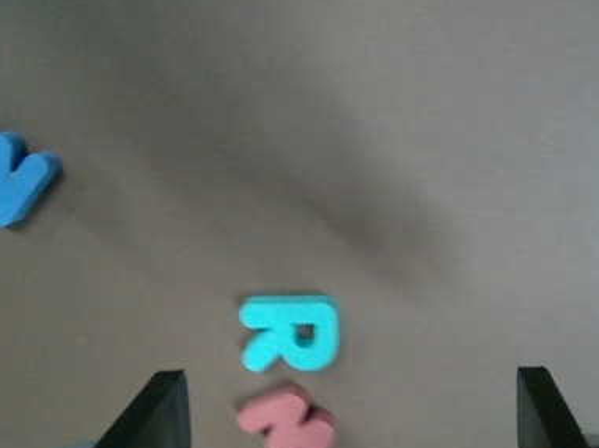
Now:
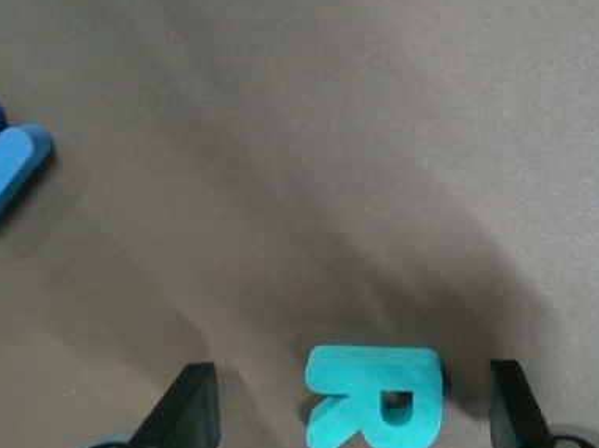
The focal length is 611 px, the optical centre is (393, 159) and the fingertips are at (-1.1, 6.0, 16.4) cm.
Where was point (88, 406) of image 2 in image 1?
[89, 350]
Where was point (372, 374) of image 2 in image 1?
[287, 314]
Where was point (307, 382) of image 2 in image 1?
[242, 321]
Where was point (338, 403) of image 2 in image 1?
[264, 334]
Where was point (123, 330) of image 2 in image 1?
[113, 295]
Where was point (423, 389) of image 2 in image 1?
[323, 321]
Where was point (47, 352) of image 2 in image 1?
[59, 313]
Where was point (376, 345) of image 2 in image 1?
[289, 293]
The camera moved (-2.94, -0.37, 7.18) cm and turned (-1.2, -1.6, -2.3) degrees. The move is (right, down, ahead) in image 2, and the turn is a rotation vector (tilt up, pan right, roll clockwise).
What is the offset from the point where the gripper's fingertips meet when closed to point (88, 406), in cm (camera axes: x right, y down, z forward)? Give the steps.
Same point in image 1: (89, 350)
Lens distortion: small
Corrected for the turn = (89, 350) rotated by (1.2, 1.6, 2.3) degrees = (105, 322)
Shift in y = 322 - 406 = -84 px
Pixels from centre = 322 - 159 = 163 px
Depth = (focal length × move down - pixels from centre × move ahead) / shift = (611 × (-0.37) - 163 × 7.18) / (-84) = (-226.07 - 1170.34) / (-84) = -1396.41 / (-84) = 16.6 cm
Right of the camera = (x - centre x) × depth / focal length = (88 - 393) × 16.6 / 611 = -8.3 cm
Down from the camera = (y - centre y) × depth / focal length = (406 - 159) × 16.6 / 611 = 6.7 cm
From the fingertips = (right, down, depth) - fingertips = (-8.3, 6.7, 16.6) - (-1.1, 6.0, 16.4) = (-7.2, 0.7, 0.2) cm
Between the fingers? no
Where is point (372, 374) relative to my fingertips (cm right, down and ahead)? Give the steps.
Same point in image 1: (287, 314)
Lens distortion: small
Corrected for the turn = (287, 314) rotated by (1.2, 1.6, 2.3) degrees = (299, 296)
Shift in y = 296 - 374 = -78 px
Pixels from centre = 296 - 159 = 137 px
Depth = (focal length × move down - pixels from centre × move ahead) / shift = (611 × (-0.37) - 137 × 7.18) / (-78) = (-226.07 - 983.66) / (-78) = -1209.73 / (-78) = 15.5 cm
Right of the camera = (x - centre x) × depth / focal length = (372 - 393) × 15.5 / 611 = -0.5 cm
Down from the camera = (y - centre y) × depth / focal length = (374 - 159) × 15.5 / 611 = 5.5 cm
From the fingertips = (right, down, depth) - fingertips = (-0.5, 5.5, 15.5) - (-1.1, 6.0, 16.4) = (0.6, -0.5, -0.9) cm
Between the fingers? yes
